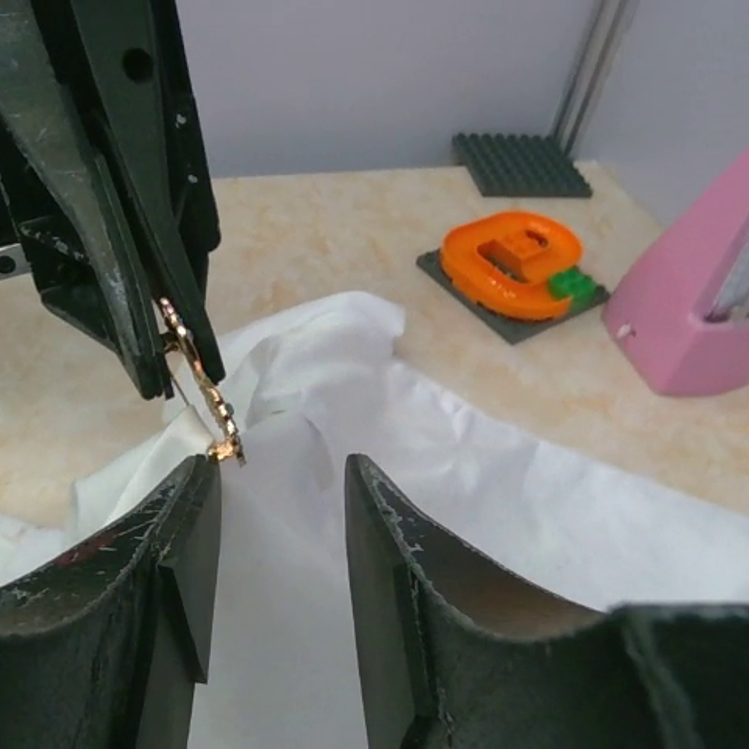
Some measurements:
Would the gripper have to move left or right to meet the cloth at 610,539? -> right
